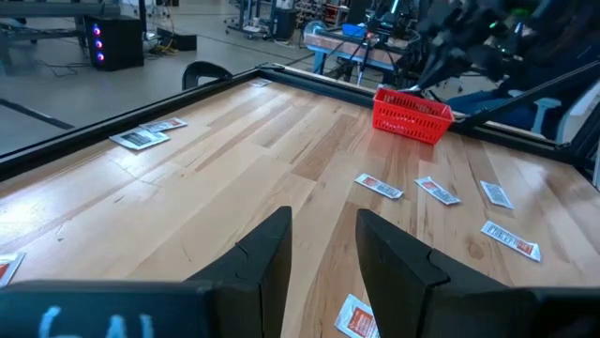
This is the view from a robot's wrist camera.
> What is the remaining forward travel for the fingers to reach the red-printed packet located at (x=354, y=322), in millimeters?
Close to 88 mm.
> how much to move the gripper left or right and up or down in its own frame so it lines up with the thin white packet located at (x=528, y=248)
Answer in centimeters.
It's 26.0 cm right and 15.3 cm down in the gripper's frame.
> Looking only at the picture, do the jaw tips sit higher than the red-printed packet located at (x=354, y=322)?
Yes.
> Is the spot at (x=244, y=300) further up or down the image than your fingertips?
In the image, the spot at (x=244, y=300) appears further down.
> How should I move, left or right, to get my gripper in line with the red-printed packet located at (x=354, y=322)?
Right, judging by the image.
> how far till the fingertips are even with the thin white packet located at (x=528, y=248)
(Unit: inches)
Approximately 8.3 in.
